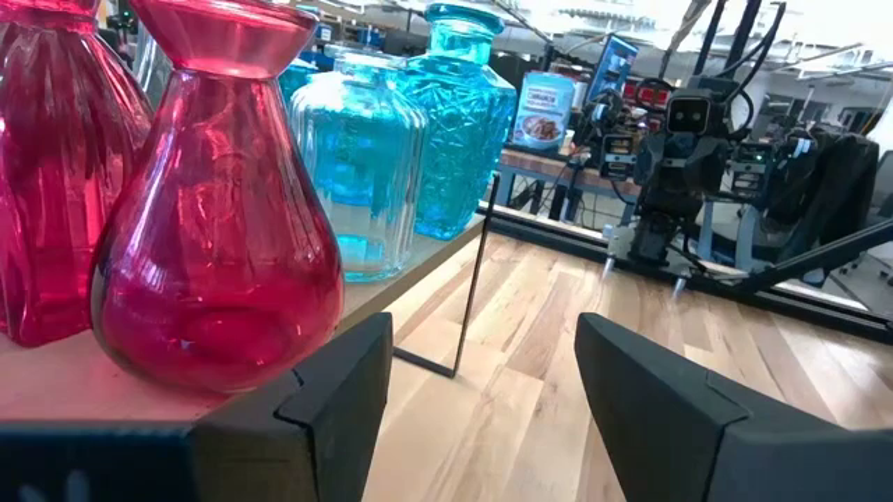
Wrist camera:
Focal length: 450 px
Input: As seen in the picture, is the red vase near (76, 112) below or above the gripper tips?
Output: above
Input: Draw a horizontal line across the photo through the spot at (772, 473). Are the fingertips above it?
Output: yes
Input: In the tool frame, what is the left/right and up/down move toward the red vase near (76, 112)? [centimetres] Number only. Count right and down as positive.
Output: [-11.6, -5.0]
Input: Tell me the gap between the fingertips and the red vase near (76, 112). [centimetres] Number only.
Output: 13.2
